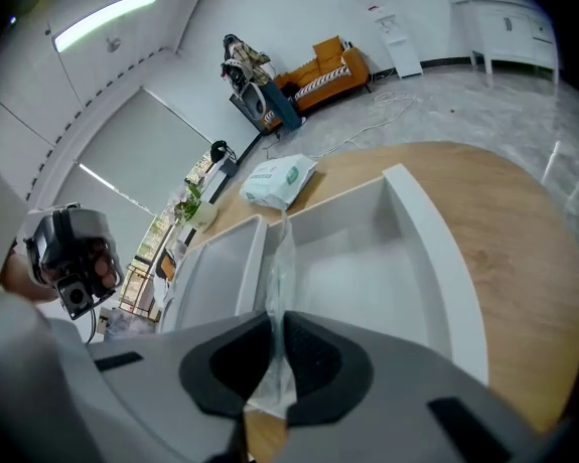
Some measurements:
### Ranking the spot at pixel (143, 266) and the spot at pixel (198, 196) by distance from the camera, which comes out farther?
The spot at pixel (143, 266).

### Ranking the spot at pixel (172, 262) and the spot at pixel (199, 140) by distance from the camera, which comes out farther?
The spot at pixel (199, 140).

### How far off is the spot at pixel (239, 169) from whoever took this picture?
302 centimetres.

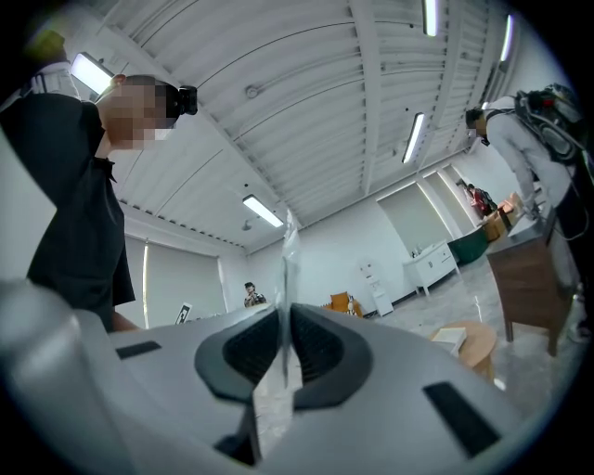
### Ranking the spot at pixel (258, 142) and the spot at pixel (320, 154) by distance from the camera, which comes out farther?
The spot at pixel (320, 154).

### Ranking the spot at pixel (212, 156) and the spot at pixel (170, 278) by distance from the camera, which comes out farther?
The spot at pixel (170, 278).

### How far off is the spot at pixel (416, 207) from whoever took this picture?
307 centimetres.

